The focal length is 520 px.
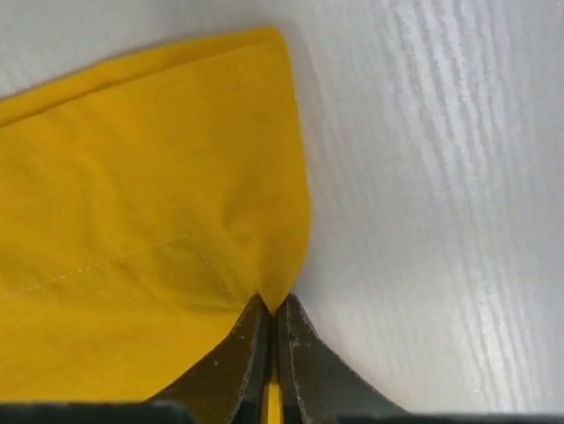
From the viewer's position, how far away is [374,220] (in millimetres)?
132

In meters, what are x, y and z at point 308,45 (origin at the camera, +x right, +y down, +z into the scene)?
(0.006, -0.035, 0.109)

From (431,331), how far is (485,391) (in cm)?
3.7

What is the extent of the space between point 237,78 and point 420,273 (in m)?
0.072

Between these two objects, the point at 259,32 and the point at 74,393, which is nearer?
the point at 259,32

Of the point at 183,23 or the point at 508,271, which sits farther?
the point at 508,271

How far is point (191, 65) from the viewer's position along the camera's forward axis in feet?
0.363

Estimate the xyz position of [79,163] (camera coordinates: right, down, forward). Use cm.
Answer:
(-4.7, -1.1, 11.9)

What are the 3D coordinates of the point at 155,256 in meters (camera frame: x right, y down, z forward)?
(-0.032, 0.011, 0.130)

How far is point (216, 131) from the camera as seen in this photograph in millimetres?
117

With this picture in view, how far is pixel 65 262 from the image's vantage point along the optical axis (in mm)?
129

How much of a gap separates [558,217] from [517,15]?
55 millimetres

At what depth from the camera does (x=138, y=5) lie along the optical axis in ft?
0.345

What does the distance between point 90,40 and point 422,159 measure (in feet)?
0.259

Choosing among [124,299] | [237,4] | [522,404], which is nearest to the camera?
[237,4]

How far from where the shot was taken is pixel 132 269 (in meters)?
0.131

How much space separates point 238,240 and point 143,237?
0.077ft

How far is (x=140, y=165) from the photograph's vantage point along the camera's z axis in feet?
0.394

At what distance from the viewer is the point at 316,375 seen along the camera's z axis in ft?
0.285

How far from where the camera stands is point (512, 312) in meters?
0.150

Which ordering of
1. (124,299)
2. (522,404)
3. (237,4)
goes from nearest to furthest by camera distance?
(237,4) < (124,299) < (522,404)

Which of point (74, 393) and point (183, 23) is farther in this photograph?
point (74, 393)

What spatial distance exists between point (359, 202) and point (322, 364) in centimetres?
4.9
